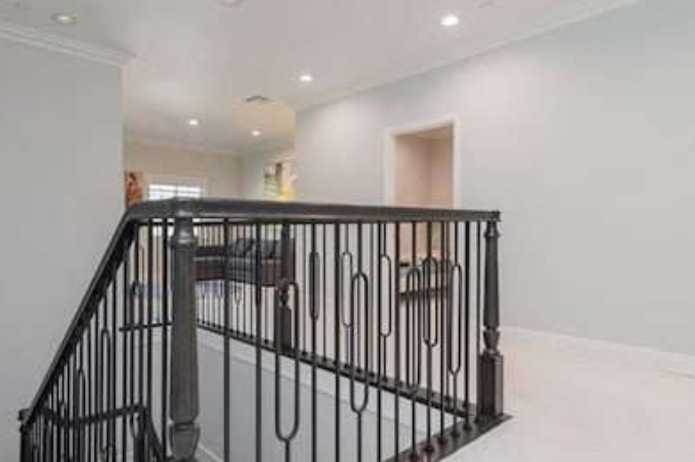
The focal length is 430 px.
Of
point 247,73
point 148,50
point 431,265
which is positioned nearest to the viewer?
point 431,265

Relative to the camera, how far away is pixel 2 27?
2.95m

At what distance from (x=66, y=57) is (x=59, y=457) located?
3090mm

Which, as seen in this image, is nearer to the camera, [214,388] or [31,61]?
[31,61]

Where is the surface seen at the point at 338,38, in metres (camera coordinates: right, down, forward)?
(-0.12, -1.66, 3.72)

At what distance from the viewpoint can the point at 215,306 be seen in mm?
4700

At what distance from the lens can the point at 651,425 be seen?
229 cm

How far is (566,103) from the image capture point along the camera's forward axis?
11.7ft

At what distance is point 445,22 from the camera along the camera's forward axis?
3.55 metres

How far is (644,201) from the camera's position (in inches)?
126

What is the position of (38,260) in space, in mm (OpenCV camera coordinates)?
(-2537, 237, 3168)

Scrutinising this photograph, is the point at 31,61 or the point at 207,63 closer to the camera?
the point at 31,61

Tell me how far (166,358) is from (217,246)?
3.99 m

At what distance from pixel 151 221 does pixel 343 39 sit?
3.17 m

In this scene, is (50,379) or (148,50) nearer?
(50,379)

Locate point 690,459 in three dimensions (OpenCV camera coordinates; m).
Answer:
(1.37, 0.93, 1.97)

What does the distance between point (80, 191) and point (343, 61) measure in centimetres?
273

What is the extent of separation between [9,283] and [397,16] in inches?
145

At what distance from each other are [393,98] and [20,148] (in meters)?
3.52

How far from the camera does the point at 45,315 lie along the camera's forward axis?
3.19 metres

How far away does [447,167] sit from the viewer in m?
6.16

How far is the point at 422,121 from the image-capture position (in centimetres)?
442

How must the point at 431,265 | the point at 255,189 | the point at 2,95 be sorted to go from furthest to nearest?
the point at 255,189, the point at 2,95, the point at 431,265
